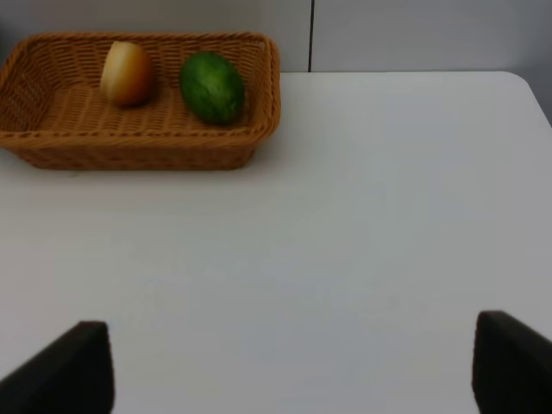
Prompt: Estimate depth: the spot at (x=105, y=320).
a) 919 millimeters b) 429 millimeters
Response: b

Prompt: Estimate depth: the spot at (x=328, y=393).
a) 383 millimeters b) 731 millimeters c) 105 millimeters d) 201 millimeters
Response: a

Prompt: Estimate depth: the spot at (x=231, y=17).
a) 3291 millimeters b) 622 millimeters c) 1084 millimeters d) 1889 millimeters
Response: b

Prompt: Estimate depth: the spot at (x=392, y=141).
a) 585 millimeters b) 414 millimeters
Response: a

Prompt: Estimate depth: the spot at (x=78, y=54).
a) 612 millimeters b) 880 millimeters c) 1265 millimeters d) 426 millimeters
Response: a

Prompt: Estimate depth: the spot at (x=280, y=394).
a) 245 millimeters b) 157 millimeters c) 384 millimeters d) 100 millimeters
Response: c

